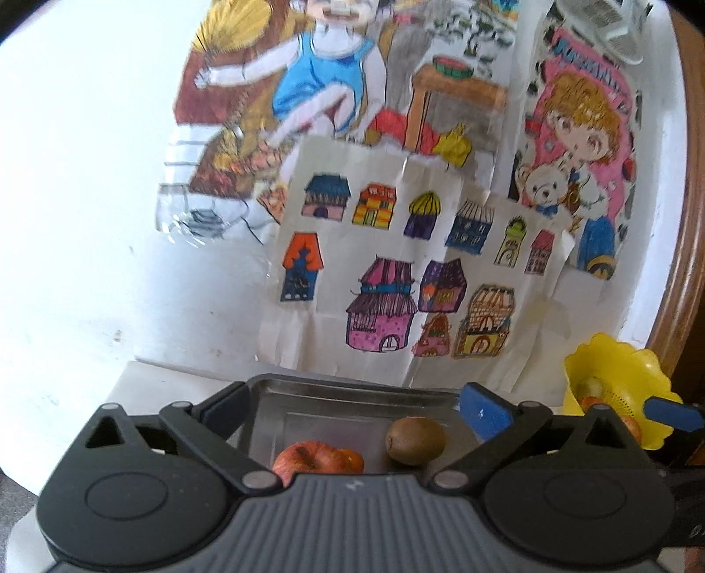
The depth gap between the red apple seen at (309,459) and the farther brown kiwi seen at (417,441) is 6 centimetres.
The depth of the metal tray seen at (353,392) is 40 centimetres.
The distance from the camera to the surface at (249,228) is 33 centimetres.
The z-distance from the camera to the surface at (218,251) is 34 centimetres.
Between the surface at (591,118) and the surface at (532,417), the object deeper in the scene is the surface at (591,118).
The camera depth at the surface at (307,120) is 30 centimetres.
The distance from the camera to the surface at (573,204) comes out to 37 centimetres.
